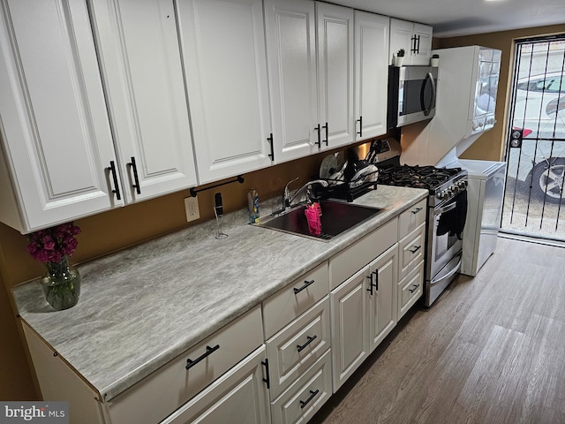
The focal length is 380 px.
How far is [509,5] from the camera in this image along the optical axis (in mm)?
2475

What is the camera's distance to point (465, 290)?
317 cm

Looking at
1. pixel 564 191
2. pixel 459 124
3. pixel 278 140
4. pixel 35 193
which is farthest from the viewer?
pixel 564 191

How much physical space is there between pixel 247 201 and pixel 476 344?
5.75 feet

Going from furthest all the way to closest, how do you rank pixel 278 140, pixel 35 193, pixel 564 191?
pixel 564 191, pixel 278 140, pixel 35 193

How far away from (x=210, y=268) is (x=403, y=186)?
5.53 ft

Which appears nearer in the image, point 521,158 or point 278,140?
point 278,140

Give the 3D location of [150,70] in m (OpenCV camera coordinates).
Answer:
(-0.47, -0.51, 1.37)

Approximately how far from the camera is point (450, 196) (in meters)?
2.88

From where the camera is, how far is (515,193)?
14.1ft

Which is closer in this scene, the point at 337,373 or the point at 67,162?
the point at 67,162

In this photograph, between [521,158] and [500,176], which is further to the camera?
[521,158]

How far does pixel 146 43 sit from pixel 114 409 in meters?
1.16

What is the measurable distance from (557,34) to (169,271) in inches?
154

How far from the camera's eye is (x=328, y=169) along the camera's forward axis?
2.74m

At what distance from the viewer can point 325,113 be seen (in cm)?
222

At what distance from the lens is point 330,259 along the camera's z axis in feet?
5.98

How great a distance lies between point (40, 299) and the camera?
1.44m

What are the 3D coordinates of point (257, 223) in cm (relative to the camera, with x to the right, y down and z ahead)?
(-14, 6, 221)

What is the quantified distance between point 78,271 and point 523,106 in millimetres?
4270

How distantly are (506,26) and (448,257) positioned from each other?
213cm

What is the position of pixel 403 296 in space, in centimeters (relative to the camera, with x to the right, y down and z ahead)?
(82, 57, 259)

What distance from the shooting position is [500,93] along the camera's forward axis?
3836mm
